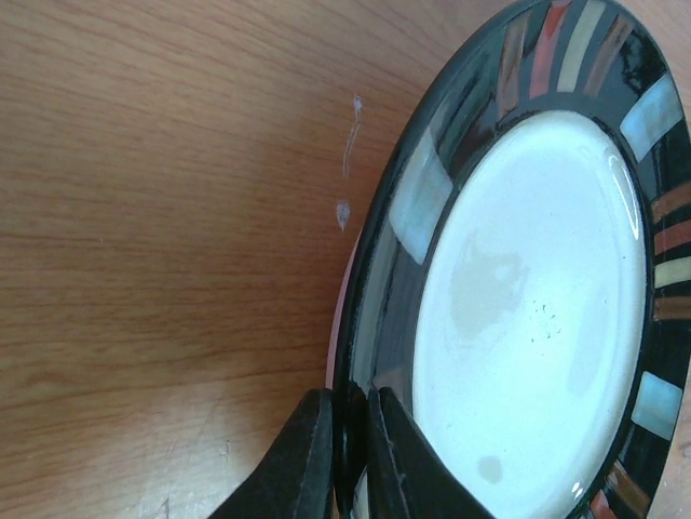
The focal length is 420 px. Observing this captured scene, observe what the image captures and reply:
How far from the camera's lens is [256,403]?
11.3cm

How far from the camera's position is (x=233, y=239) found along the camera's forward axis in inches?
4.25

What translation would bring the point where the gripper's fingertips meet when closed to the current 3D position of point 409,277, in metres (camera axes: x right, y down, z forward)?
(0.016, -0.031, 0.013)

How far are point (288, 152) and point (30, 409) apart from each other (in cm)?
8.3

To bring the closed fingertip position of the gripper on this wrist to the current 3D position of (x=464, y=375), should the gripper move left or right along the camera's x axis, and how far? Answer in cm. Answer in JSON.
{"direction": "right", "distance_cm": 3.9}

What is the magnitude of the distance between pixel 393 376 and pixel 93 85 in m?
0.096

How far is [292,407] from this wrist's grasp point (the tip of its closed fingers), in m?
0.030

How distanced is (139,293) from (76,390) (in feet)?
0.077

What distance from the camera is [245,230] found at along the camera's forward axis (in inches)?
4.32

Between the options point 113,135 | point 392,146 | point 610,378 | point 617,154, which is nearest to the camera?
point 113,135

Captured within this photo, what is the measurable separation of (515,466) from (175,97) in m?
0.167

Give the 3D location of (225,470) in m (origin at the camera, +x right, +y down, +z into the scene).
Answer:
(-0.030, 0.054, 0.109)

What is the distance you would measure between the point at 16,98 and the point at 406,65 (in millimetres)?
110

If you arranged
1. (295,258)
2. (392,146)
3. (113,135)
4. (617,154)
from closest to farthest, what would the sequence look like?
(113,135) < (295,258) < (392,146) < (617,154)

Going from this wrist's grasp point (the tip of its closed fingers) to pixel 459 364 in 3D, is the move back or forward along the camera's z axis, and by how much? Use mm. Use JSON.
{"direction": "forward", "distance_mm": 40}

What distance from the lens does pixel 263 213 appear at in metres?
0.113

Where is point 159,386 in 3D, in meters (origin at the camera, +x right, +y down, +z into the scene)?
(-0.043, 0.029, 0.098)

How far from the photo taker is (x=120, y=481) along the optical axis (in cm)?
9.4

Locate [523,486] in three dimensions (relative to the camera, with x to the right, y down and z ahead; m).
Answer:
(0.070, 0.087, 0.161)

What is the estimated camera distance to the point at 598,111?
6.00 inches

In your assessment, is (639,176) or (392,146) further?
(639,176)

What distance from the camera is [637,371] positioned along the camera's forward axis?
0.644ft

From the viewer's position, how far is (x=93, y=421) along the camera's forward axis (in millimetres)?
90

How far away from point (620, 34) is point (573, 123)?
0.029 meters

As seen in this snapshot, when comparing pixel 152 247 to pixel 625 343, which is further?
pixel 625 343

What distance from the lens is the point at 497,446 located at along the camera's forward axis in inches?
5.95

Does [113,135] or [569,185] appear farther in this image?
[569,185]
